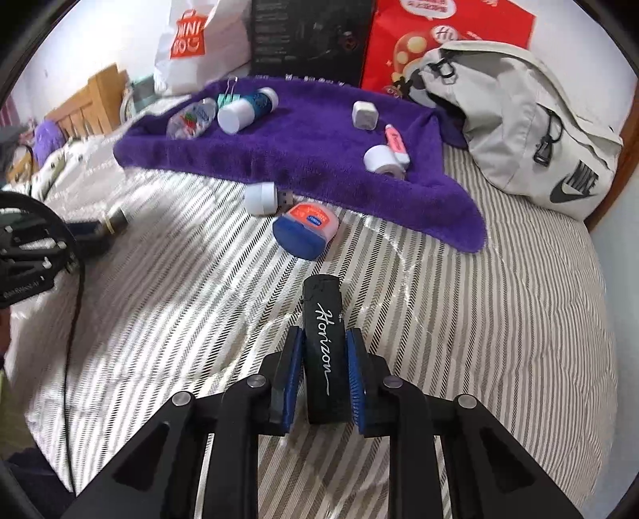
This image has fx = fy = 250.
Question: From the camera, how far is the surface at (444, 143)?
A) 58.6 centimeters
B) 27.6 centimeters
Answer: B

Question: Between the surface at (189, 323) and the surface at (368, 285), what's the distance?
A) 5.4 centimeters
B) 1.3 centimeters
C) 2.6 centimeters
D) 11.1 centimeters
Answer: D

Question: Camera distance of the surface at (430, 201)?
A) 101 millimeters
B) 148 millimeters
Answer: B

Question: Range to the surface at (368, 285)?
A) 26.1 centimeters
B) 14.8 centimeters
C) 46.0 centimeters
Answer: B

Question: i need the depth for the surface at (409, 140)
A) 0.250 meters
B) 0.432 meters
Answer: A

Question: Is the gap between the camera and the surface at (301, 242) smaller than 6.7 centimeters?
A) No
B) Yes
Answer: A

